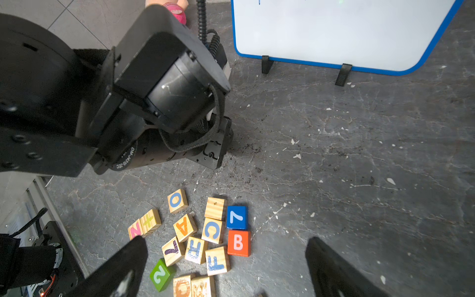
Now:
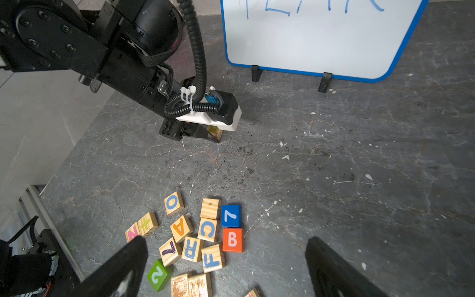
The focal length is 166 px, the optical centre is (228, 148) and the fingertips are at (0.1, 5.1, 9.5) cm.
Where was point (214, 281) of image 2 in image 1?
[217, 285]
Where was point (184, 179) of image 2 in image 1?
[189, 176]
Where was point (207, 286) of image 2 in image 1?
[210, 290]
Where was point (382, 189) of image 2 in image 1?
[406, 196]
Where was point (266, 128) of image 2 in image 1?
[276, 125]
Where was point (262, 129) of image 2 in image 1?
[272, 125]
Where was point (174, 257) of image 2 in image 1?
[176, 257]
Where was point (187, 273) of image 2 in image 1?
[190, 274]
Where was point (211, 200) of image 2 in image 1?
[216, 199]
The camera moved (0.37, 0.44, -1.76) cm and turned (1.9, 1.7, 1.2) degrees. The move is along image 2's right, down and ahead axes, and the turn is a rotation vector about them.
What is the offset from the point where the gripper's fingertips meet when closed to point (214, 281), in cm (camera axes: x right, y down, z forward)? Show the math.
Same point in image 1: (217, 285)
Lens distortion: small
Corrected for the turn = (217, 285) rotated by (-1.9, -1.7, -1.2) degrees = (215, 295)
Parallax in y = 295 - 281 = 14 px
Pixels from centre = 295 - 148 = 147 px
Depth = (focal length * move down - pixels from centre * move ahead) / parallax = (166 * 0.44 - 147 * (-1.76)) / 14 = (73.04 - (-258.72)) / 14 = 331.76 / 14 = 23.7 cm
Right of the camera: about -2.1 cm
Down from the camera: about 17.7 cm
Offset = (right, down, depth) - fingertips = (-2.1, 17.7, 23.7) - (0.1, 5.1, 9.5) = (-2.2, 12.6, 14.2) cm
If I closed now, would that point be between the fingertips? no
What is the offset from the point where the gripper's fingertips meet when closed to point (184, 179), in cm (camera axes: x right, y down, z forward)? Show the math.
Same point in image 1: (189, 176)
Lens distortion: small
Corrected for the turn = (189, 176) rotated by (-1.9, -1.7, -1.2) degrees = (184, 183)
Parallax in y = 183 - 179 = 4 px, too small to triangulate
Estimated depth: about 33.3 cm
Right of the camera: about -8.8 cm
Down from the camera: about 5.8 cm
Offset = (right, down, depth) - fingertips = (-8.8, 5.8, 33.3) - (0.1, 5.1, 9.5) = (-8.9, 0.7, 23.8) cm
If I closed now, would that point be between the fingertips? no
